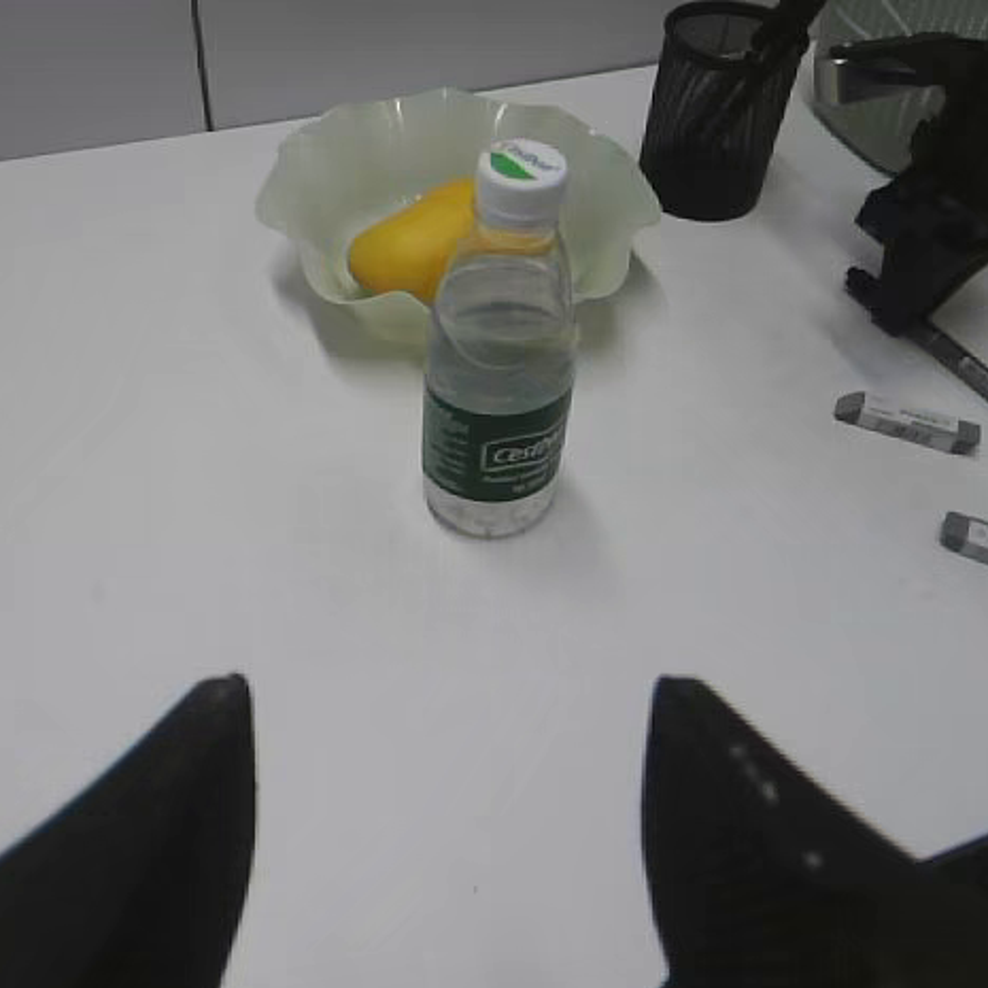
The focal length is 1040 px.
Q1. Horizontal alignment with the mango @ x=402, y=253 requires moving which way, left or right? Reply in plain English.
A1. To grasp the mango @ x=402, y=253, the jaws have to slide left.

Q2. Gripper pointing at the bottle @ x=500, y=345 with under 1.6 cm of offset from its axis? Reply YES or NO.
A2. NO

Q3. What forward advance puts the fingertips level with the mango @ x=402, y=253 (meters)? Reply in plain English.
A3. Ignoring sideways offset, the mango @ x=402, y=253 is ahead of the fingertips along the gripper's axis by 0.439 m.

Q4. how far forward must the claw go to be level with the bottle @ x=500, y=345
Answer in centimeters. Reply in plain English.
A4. The forward distance from the fingertips along the gripper's pointing direction to the bottle @ x=500, y=345 is 27.5 cm.

